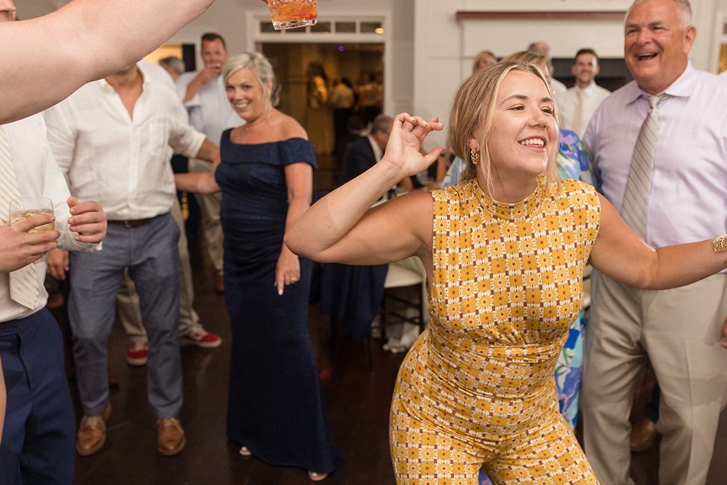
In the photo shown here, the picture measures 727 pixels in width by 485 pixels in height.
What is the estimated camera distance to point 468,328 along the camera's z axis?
1.36 metres

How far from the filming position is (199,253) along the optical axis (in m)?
6.18

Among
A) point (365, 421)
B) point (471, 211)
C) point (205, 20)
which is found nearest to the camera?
point (471, 211)

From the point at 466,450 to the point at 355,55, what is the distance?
11955 millimetres

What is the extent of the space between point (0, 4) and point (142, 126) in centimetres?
115

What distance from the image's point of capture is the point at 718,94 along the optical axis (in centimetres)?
189

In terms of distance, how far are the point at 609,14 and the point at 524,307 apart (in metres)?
6.33

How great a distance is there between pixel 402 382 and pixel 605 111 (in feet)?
4.24

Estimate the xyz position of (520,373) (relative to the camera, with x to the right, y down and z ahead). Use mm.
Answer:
(349, 290, 1382)

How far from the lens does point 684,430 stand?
6.53 ft

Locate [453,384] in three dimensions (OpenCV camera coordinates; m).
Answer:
(0.20, 0.32, 1.40)

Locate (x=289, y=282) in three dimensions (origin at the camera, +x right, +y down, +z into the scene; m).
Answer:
(-0.28, 0.15, 2.40)

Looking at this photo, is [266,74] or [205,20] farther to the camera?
[205,20]

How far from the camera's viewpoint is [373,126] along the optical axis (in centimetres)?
483

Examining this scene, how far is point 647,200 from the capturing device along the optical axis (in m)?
1.94

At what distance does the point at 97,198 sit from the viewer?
104 inches

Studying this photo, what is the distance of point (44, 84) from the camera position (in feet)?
3.02

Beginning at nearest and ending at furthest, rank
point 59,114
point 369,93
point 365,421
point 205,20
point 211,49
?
point 59,114 < point 365,421 < point 211,49 < point 205,20 < point 369,93

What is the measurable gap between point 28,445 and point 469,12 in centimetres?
637

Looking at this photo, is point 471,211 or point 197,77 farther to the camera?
point 197,77

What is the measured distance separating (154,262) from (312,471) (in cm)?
111

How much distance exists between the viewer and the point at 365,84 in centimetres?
1108

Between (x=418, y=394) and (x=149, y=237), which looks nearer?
(x=418, y=394)
